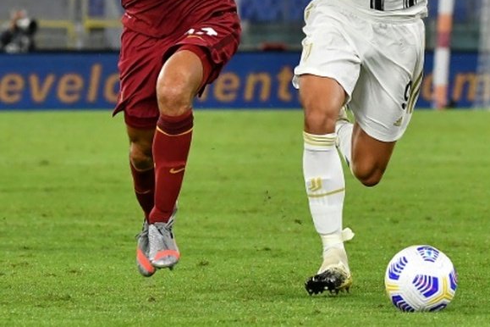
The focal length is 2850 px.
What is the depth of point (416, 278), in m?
11.664
